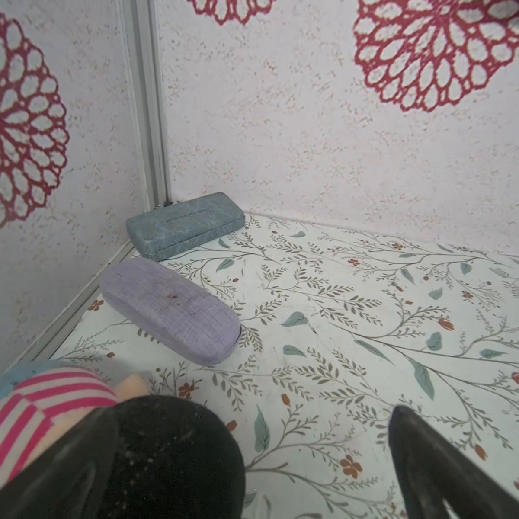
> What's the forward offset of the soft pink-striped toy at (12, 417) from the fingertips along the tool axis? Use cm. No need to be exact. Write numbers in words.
four centimetres
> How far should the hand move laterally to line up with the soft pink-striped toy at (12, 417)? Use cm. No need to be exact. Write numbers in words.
left by thirteen centimetres
